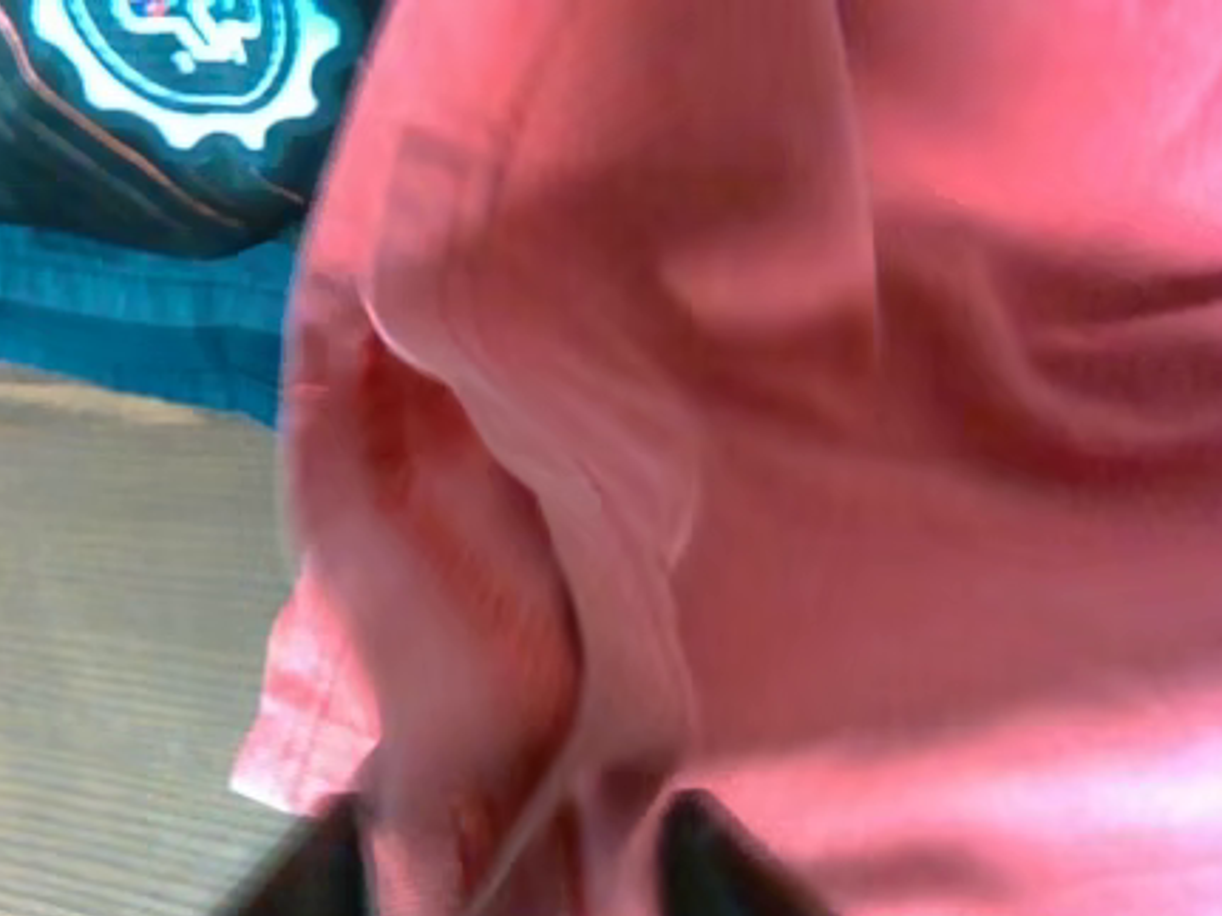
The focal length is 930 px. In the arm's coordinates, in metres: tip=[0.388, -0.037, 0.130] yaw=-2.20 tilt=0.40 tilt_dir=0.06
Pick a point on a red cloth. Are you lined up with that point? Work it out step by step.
Red cloth: at (854, 344)
Spot straight below the gripper: (637, 605)
Error right in the image ≈ 0.040 m
Error up in the image ≈ 0.054 m
Image right, in the arm's axes = (cos(yaw), sin(yaw)) = (cos(-2.20), sin(-2.20)) = (-0.589, -0.808)
Image up, in the arm's axes = (-sin(yaw), cos(yaw)) = (0.808, -0.589)
Move = error right × image right + error up × image up = 0.040 × (-0.589, -0.808) + 0.054 × (0.808, -0.589) = (0.020, -0.064) m
Target = tip + move = (0.388, -0.037) + (0.020, -0.064) = (0.408, -0.101) m
Distance to move = √(0.020² + (-0.064)²) = 0.067 m
Lined up (within 0.02 m)? 0.067 ≥ 0.02, so no
